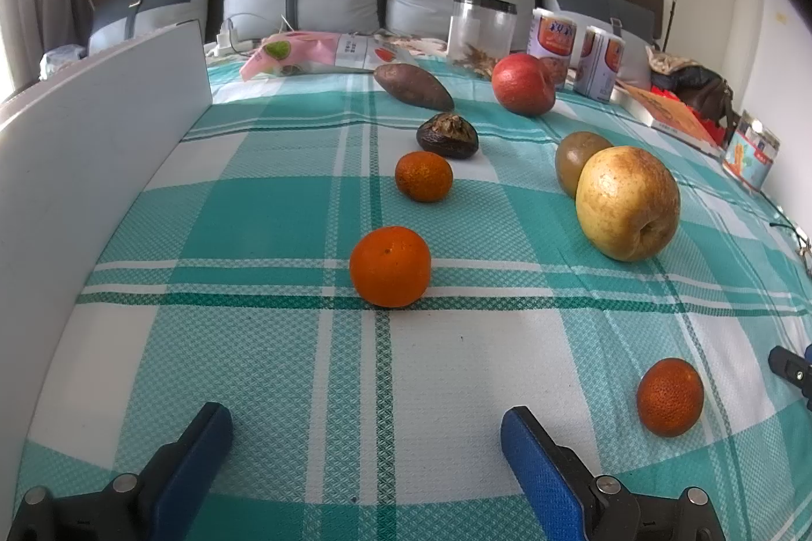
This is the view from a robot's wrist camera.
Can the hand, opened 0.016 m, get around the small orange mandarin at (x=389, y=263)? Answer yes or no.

No.

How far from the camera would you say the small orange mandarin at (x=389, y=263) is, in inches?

~5.2 in.

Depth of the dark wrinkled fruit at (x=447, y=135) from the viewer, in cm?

~20.9 cm.

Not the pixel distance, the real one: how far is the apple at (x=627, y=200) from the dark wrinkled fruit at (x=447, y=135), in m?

~0.123 m.

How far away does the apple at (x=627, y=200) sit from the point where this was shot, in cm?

~13.1 cm.

